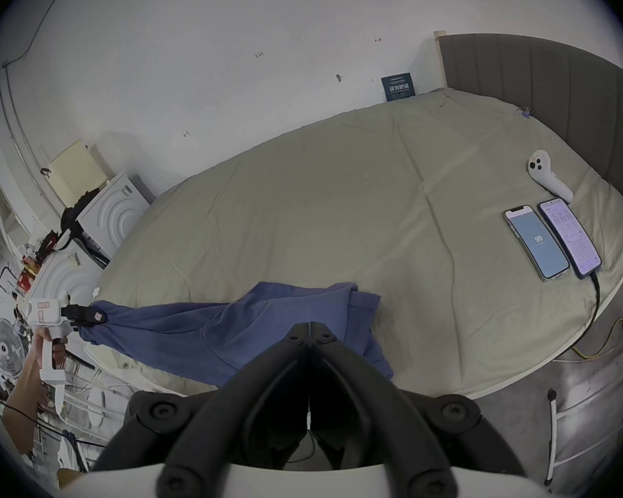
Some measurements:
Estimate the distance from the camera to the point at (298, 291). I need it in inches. About 12.7 inches.
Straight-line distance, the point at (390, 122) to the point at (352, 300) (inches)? That's roughly 26.3 inches.
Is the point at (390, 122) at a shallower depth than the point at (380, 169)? No
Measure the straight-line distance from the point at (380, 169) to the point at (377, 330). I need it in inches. Around 14.3 inches, point to point.
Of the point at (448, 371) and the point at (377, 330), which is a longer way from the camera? The point at (377, 330) is more distant.
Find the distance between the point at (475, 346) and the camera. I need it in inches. That's 7.2 inches.
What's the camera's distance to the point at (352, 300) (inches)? 9.7 inches or so.
